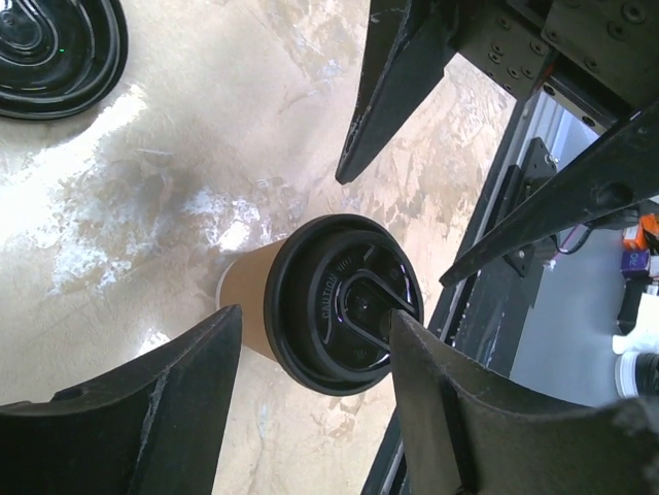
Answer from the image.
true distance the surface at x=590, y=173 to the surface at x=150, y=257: 0.218 m
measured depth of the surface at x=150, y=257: 0.233 m
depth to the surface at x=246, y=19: 0.285 m
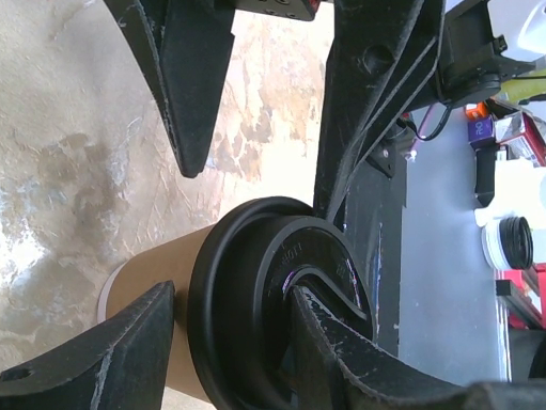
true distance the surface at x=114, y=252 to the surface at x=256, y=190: 0.126 m
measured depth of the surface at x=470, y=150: 0.784 m
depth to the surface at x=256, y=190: 0.309 m
